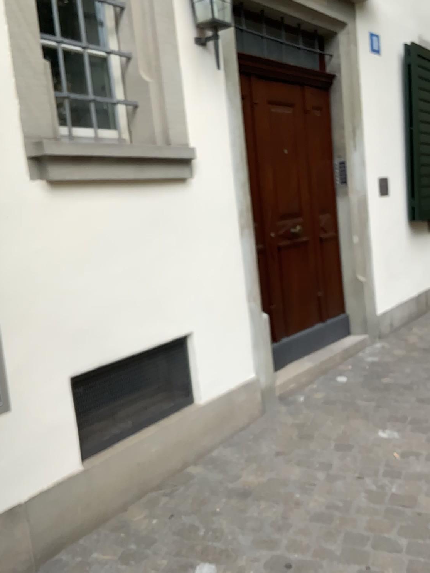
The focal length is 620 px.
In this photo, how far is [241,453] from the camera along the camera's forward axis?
10.0 ft

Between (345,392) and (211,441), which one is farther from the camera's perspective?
(345,392)

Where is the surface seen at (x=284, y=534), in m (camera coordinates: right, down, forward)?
(0.26, 0.91, 2.31)

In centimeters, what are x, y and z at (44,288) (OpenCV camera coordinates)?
(-64, 1, 236)

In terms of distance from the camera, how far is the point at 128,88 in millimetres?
2939

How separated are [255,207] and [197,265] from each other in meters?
1.02

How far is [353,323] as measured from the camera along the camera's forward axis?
4.80 m

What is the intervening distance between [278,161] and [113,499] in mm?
2514

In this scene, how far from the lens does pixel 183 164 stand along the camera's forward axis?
3.03 m

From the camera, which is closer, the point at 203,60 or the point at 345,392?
the point at 203,60

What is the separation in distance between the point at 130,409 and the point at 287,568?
3.46 feet

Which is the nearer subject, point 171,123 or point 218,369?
point 171,123

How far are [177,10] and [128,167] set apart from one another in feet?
3.01

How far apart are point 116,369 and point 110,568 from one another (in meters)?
0.82

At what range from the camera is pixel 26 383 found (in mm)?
2289

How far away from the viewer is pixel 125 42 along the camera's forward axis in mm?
2946

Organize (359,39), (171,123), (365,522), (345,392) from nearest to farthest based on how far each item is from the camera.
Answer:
1. (365,522)
2. (171,123)
3. (345,392)
4. (359,39)

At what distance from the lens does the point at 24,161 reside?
2291mm

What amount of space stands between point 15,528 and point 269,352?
2.17 m

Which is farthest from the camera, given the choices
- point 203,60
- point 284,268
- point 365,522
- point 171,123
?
point 284,268

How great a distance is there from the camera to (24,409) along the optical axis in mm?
2277

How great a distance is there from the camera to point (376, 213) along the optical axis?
16.0 ft

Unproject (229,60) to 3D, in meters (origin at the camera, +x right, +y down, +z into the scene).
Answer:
(0.08, -1.24, 3.37)
